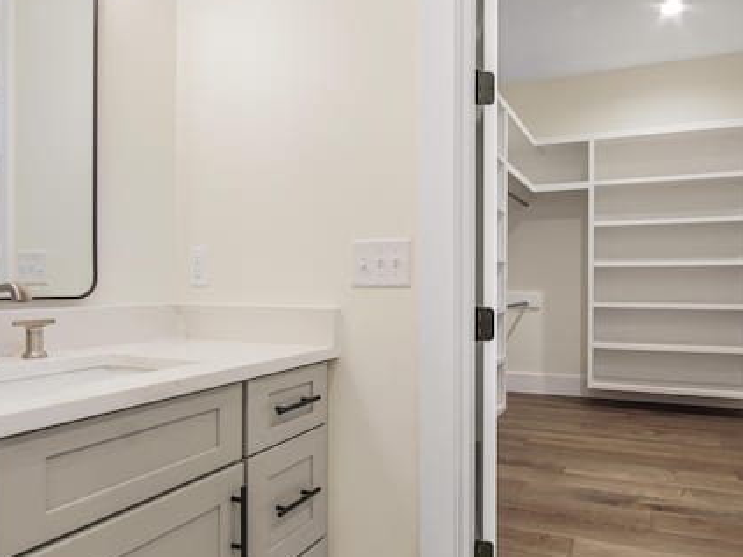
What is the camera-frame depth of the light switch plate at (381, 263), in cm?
139.2
